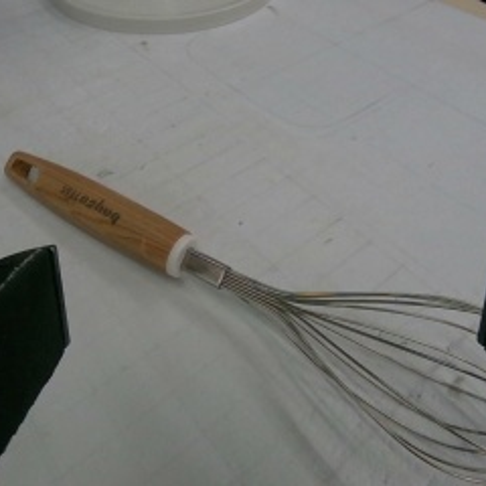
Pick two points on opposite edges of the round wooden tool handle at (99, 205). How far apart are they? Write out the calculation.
True span ≈ 2.2 cm
Edge pixels: (86, 230), (108, 189)
Apparent span = √((108 − 86)² + (230 − 189)²) = 47 px
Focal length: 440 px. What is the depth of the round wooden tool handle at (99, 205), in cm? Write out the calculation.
Distance = focal length × true span ÷ apparent span = 440 × 2.2 ÷ 47 = 20.6 cm
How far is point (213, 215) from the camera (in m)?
0.228
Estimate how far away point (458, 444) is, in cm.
16.0
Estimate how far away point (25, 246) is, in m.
0.216
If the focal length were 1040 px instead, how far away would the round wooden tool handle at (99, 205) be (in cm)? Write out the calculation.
Distance = focal length × true span ÷ apparent span = 1040 × 2.2 ÷ 47 = 48.7 cm
